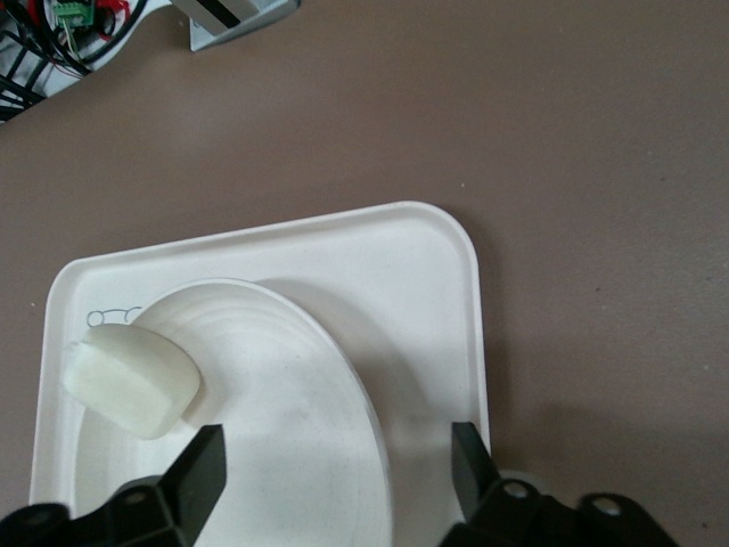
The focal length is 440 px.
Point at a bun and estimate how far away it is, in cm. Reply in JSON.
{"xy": [131, 383], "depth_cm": 20.7}
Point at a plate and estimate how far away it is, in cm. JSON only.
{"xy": [285, 400], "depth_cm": 21.4}
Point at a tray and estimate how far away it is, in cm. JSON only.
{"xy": [422, 285], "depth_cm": 19.8}
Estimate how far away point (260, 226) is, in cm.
25.0
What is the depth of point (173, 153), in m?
0.290
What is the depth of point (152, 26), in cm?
31.6
